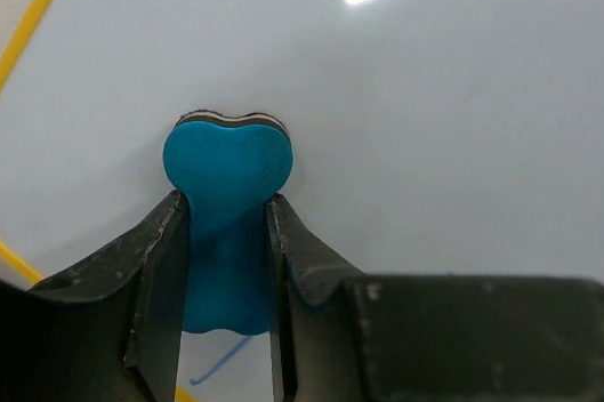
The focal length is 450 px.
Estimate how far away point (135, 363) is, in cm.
7.6
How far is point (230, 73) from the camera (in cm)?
16.0
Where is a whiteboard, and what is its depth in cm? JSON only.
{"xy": [402, 102], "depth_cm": 15.9}
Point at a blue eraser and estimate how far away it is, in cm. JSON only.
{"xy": [227, 174], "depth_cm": 13.2}
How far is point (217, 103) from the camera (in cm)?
16.2
